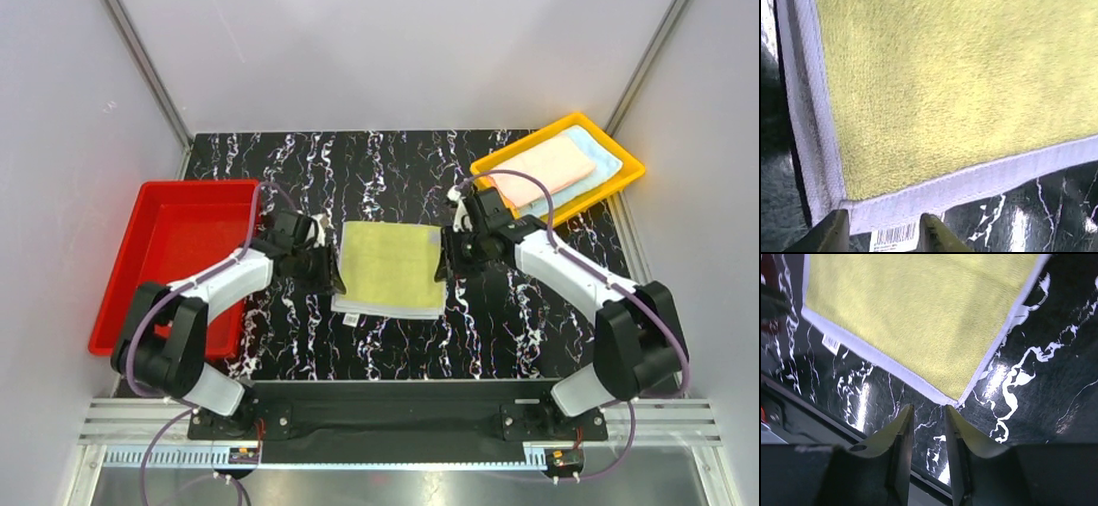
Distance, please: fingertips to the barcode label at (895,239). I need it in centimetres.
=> 7.4 centimeters
